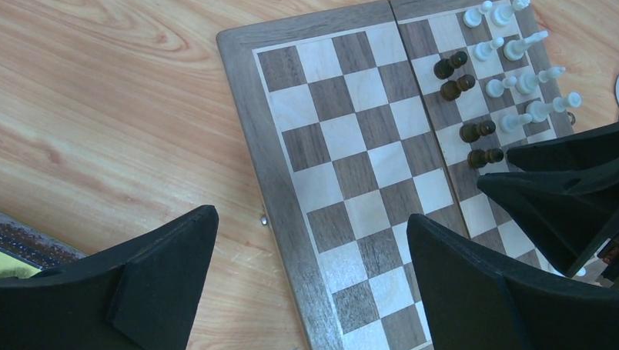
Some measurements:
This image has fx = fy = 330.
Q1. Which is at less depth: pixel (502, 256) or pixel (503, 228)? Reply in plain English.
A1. From the camera's viewpoint, the closer of pixel (502, 256) and pixel (503, 228) is pixel (502, 256).

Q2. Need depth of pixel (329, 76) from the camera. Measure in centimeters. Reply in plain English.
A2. The camera is separated from pixel (329, 76) by 25.5 centimeters.

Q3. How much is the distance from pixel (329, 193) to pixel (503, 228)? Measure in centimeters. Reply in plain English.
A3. A straight line from pixel (329, 193) to pixel (503, 228) would be 15.5 centimeters long.

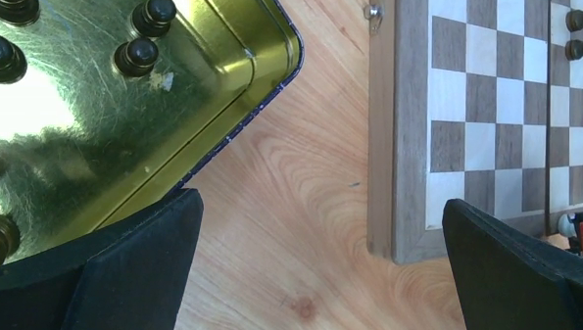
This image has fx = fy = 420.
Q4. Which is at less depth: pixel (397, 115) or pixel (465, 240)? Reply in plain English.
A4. From the camera's viewpoint, the closer of pixel (397, 115) and pixel (465, 240) is pixel (465, 240).

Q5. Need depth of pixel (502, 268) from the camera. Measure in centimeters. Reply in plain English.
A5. The camera is separated from pixel (502, 268) by 9.8 centimeters.

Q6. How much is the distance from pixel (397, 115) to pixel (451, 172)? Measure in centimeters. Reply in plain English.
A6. A straight line from pixel (397, 115) to pixel (451, 172) would be 5.4 centimeters long.

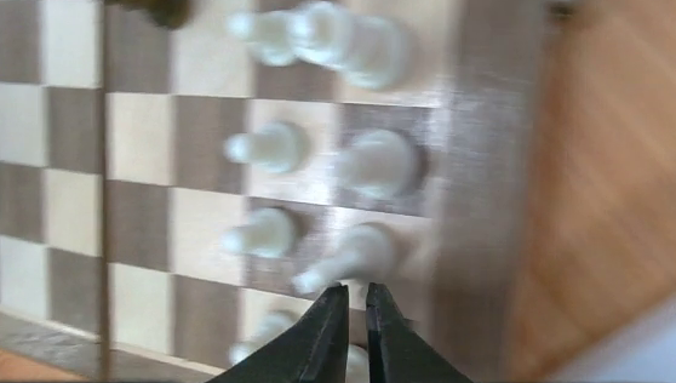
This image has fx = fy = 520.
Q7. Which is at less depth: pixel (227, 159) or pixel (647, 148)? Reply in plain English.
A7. From the camera's viewpoint, the closer of pixel (227, 159) and pixel (647, 148) is pixel (647, 148).

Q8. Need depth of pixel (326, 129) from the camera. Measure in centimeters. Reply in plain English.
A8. The camera is separated from pixel (326, 129) by 15.8 centimeters.

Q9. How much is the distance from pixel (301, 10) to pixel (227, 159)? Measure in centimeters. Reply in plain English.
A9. A straight line from pixel (301, 10) to pixel (227, 159) would be 5.2 centimeters long.

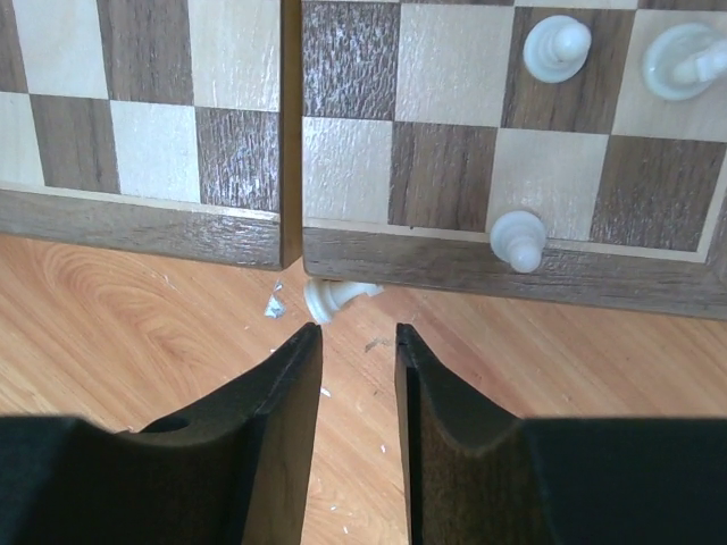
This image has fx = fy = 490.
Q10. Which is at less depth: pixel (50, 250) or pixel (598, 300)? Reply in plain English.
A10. From the camera's viewpoint, the closer of pixel (50, 250) and pixel (598, 300) is pixel (598, 300).

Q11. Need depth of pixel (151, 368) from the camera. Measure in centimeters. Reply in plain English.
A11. The camera is separated from pixel (151, 368) by 22.7 centimeters.

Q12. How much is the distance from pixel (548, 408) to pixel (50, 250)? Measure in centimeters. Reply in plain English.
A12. A straight line from pixel (548, 408) to pixel (50, 250) would be 22.0 centimeters long.

